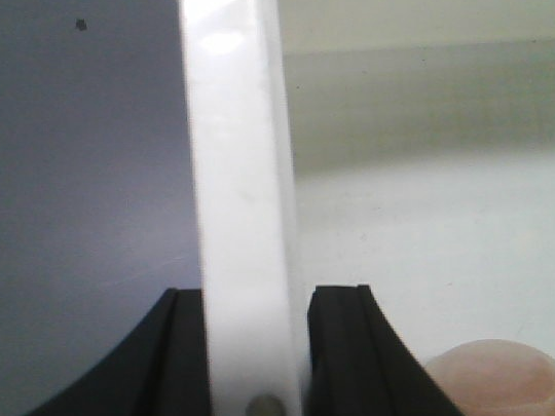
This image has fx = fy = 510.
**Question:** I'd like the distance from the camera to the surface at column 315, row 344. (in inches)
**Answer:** 3.6 inches

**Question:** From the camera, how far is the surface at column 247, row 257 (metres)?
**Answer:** 0.081 metres

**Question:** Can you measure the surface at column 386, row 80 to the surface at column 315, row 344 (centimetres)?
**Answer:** 24.1 centimetres

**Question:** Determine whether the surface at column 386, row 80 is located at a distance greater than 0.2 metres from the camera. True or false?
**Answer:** true

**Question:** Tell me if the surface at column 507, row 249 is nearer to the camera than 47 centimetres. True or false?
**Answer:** true

